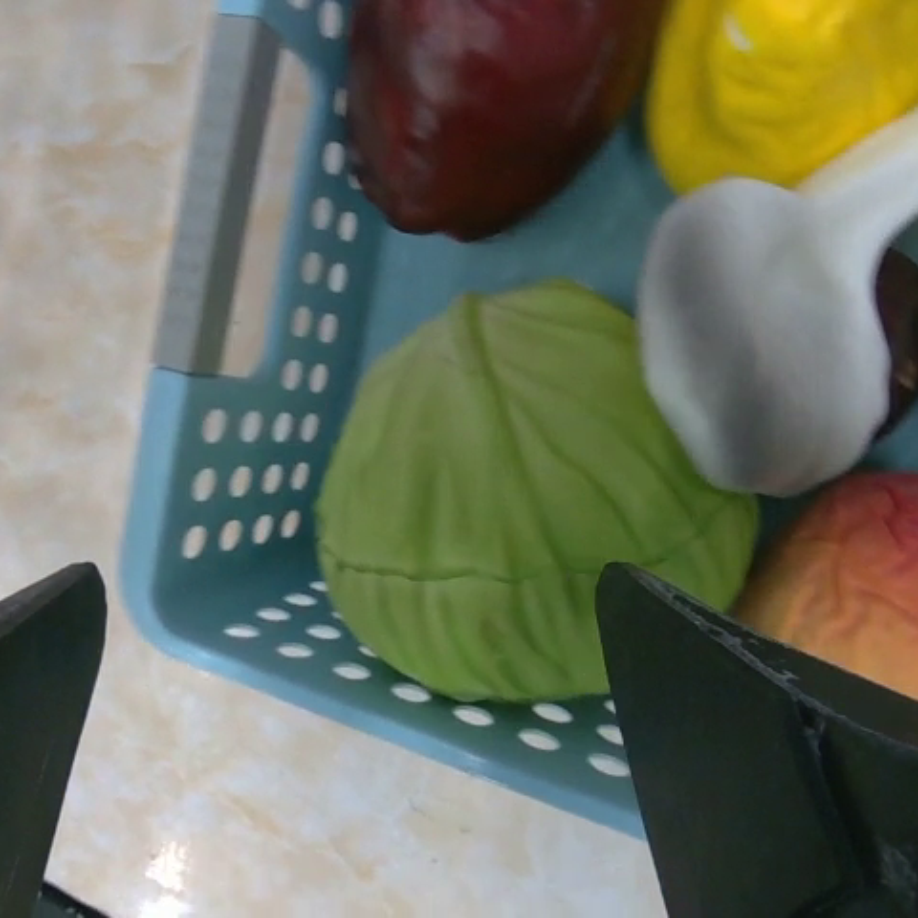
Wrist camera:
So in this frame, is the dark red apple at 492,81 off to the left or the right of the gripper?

right

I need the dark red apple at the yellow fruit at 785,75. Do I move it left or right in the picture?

right

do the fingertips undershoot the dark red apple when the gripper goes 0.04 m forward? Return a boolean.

True

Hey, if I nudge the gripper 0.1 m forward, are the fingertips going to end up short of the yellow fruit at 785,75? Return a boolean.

False

